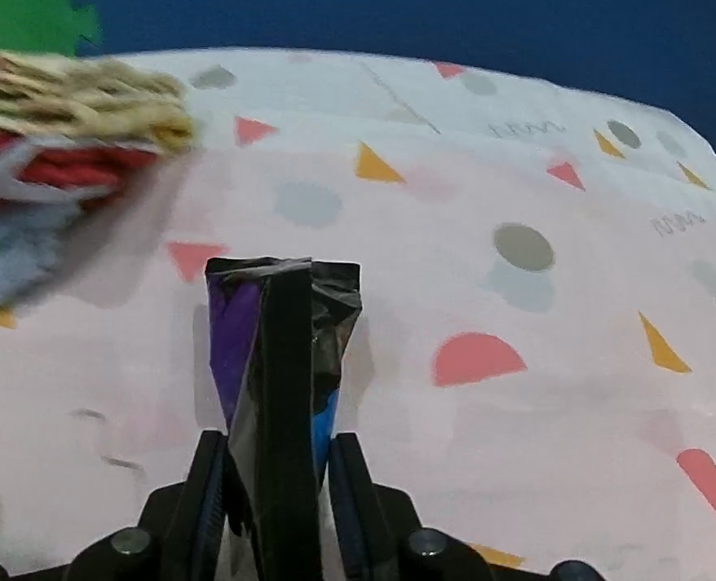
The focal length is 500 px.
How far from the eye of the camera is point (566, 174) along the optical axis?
0.285 meters

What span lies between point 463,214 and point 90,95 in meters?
0.175

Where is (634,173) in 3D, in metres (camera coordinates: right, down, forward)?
(0.196, -0.081, 0.307)

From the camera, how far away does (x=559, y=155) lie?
301 millimetres

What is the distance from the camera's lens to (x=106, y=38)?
33.9cm

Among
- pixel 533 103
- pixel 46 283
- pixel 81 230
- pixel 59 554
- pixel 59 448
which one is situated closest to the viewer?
pixel 59 554

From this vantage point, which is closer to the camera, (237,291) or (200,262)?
(237,291)

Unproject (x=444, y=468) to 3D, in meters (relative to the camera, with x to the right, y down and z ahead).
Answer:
(0.029, 0.056, 0.152)

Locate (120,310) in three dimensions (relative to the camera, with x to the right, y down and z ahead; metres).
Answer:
(-0.091, 0.007, 0.177)

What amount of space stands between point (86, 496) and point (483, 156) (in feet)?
0.863

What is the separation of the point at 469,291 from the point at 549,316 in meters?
0.037

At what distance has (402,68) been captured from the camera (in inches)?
13.73

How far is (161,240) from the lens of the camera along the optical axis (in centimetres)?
20.5

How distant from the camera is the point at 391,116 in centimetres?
30.0

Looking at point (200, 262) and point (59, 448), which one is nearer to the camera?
point (59, 448)

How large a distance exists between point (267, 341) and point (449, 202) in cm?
15.6

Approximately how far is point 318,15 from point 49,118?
0.255 metres

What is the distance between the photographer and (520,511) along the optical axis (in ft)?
0.473

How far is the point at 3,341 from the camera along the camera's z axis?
158mm

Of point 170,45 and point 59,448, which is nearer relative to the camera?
point 59,448

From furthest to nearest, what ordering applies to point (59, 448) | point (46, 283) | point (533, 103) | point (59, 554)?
point (533, 103), point (46, 283), point (59, 448), point (59, 554)

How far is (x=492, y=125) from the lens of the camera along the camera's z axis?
31.3 centimetres

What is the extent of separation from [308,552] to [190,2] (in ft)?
1.262
